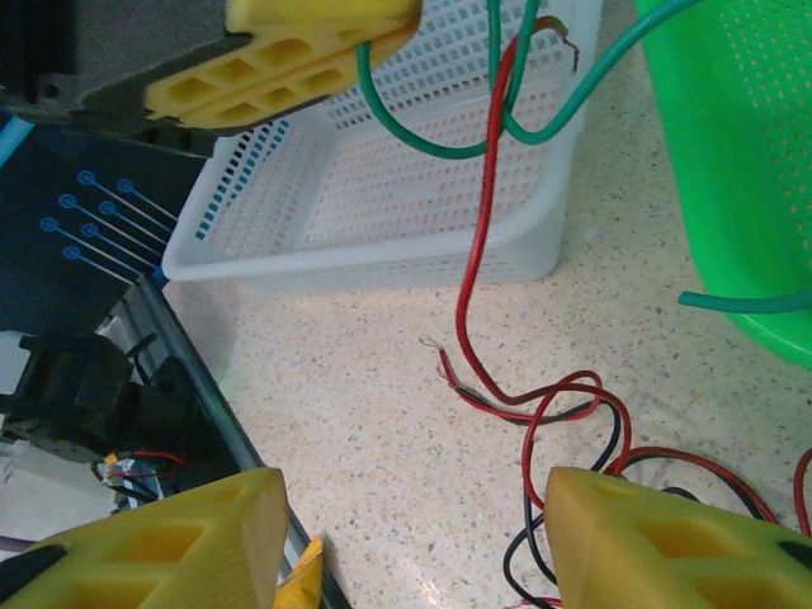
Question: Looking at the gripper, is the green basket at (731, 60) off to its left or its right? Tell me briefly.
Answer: That's right.

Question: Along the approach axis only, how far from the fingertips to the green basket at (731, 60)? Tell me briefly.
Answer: Looks like 29.7 cm.

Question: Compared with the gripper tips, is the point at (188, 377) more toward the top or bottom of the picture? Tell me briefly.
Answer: The point at (188, 377) is nearer the top of the picture than the gripper tips.

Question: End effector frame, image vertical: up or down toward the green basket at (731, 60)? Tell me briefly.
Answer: It's up.

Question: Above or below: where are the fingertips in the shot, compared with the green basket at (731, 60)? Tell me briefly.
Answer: The fingertips appear below the green basket at (731, 60) in the shot.

